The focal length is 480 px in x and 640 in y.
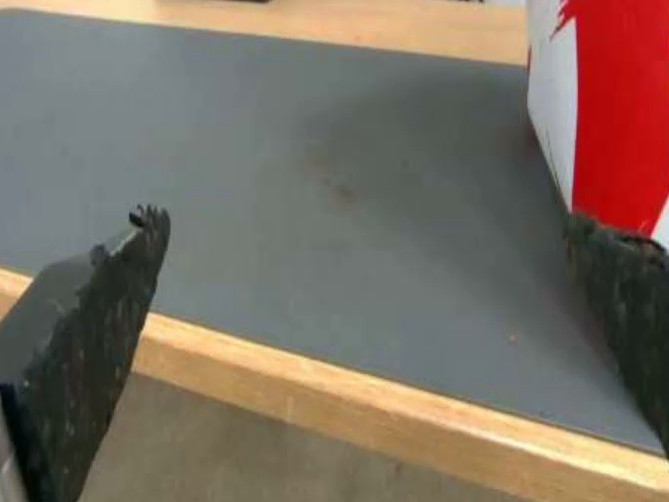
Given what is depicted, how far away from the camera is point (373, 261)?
11.03 inches

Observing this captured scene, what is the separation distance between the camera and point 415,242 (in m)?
0.293

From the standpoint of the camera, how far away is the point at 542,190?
1.100 ft

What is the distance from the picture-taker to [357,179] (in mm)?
344

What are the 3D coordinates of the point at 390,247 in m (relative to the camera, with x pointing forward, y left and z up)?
(0.289, -0.033, 0.002)

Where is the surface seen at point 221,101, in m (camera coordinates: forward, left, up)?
(0.431, 0.103, 0.101)

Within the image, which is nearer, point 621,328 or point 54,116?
point 621,328

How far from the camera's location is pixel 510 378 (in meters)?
0.222

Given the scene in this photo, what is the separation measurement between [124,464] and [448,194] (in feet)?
3.336

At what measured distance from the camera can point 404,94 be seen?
45.1 centimetres

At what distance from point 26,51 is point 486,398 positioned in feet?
1.847

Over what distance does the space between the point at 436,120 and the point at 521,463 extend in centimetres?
25.9

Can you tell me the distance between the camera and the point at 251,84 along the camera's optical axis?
1.522 ft

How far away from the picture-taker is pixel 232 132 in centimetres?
39.0

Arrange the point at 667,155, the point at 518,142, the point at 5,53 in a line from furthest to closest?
1. the point at 5,53
2. the point at 518,142
3. the point at 667,155

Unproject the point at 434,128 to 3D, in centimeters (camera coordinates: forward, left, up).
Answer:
(40.3, -8.4, 7.7)

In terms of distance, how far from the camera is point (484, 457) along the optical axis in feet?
0.681

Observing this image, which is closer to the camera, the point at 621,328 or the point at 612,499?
the point at 621,328

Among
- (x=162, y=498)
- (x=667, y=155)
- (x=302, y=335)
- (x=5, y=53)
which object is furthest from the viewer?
(x=162, y=498)

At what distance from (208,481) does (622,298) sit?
108.8cm

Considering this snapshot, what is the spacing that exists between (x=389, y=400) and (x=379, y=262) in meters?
0.076

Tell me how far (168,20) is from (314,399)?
543mm

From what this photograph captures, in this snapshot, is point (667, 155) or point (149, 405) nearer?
point (667, 155)
